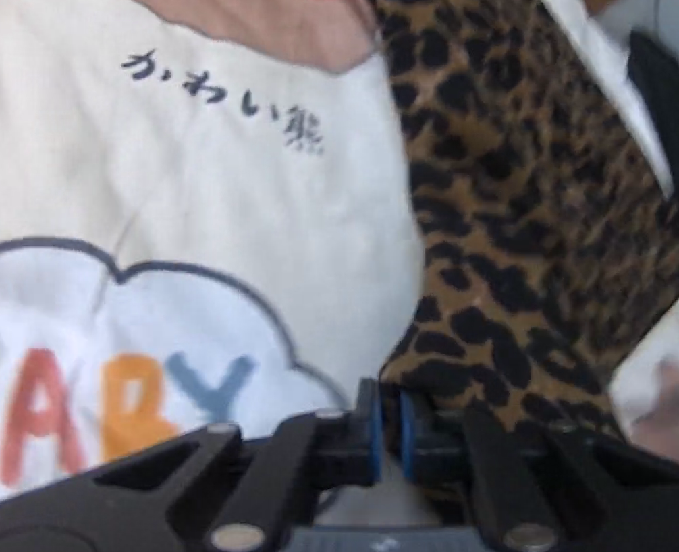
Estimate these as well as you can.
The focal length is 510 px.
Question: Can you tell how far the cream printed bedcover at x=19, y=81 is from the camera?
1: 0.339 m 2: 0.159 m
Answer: 2

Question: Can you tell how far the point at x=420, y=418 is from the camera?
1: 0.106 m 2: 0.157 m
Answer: 1

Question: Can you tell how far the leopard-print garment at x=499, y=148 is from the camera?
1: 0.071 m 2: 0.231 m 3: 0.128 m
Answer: 2

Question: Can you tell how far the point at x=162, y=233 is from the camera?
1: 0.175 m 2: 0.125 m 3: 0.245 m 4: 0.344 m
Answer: 1

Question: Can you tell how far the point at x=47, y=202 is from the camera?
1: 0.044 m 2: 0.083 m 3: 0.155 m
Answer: 3

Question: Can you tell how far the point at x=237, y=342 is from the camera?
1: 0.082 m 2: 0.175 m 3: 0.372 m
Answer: 2

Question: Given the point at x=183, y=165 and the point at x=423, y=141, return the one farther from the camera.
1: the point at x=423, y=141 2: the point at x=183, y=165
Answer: 1

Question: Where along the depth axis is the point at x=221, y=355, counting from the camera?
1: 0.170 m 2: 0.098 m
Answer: 1

